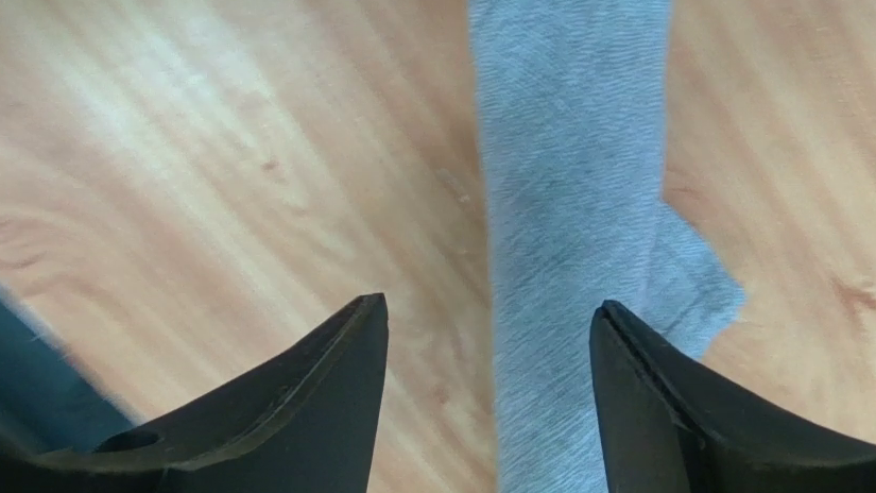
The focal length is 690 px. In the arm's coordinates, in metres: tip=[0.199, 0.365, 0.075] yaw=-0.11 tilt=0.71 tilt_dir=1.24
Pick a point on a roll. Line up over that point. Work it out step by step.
Roll: pixel (569, 175)
Where the gripper would land: (453, 256)
Error right in the picture ~ 0.026 m
Error up in the picture ~ 0.028 m
Picture right, in the arm's axes = (cos(yaw), sin(yaw)) = (cos(-0.11), sin(-0.11)) = (0.994, -0.110)
Picture up, in the arm's axes = (-sin(yaw), cos(yaw)) = (0.110, 0.994)
Move = error right * picture right + error up * picture up = 0.026 * (0.994, -0.110) + 0.028 * (0.110, 0.994) = (0.029, 0.025) m
New position = tip + move = (0.199, 0.365) + (0.029, 0.025) = (0.228, 0.390) m
Length of the move = sqrt(0.029**2 + 0.025**2) = 0.038 m
Already lined up (within 0.02 m)? 0.038 >= 0.02, so no
